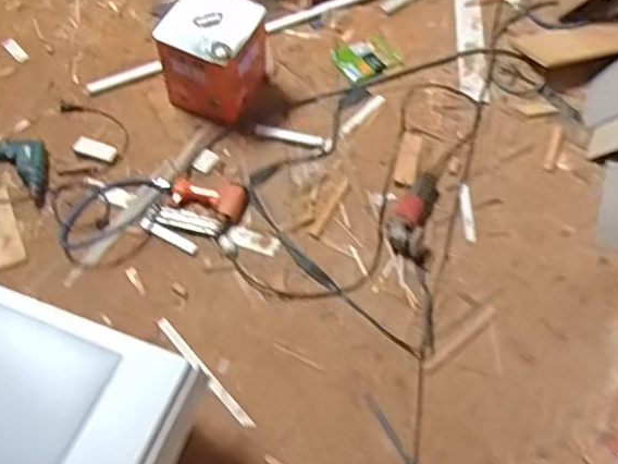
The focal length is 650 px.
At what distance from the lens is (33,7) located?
7.466 ft

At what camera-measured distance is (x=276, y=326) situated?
5.032 ft

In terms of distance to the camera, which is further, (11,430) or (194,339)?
(194,339)

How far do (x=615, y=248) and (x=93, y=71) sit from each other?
5.303 ft

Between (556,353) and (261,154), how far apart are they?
0.92 metres

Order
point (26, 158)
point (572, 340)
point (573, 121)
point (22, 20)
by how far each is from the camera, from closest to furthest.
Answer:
point (572, 340)
point (26, 158)
point (573, 121)
point (22, 20)

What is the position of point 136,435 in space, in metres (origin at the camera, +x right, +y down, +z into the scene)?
(-0.307, 0.361, 1.107)

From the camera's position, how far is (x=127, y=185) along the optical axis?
1.78 m

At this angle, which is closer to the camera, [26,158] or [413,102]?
[26,158]

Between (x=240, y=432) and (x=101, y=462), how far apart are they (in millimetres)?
374

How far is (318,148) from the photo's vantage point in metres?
1.84

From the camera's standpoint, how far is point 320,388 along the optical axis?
1464 millimetres

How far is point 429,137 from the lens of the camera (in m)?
1.87

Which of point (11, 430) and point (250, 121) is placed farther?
point (250, 121)

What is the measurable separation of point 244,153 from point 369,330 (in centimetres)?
62.9

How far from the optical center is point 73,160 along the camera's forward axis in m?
1.80

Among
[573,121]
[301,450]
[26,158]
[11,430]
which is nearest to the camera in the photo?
[11,430]

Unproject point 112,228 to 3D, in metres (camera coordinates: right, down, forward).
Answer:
(-0.515, -0.010, 1.660)

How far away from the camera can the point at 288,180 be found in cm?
177.9

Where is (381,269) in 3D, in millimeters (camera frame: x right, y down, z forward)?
(179, 96, 1642)

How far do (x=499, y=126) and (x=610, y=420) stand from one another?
0.85 metres

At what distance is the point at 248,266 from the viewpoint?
161.1 centimetres

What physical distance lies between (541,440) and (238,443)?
650 millimetres
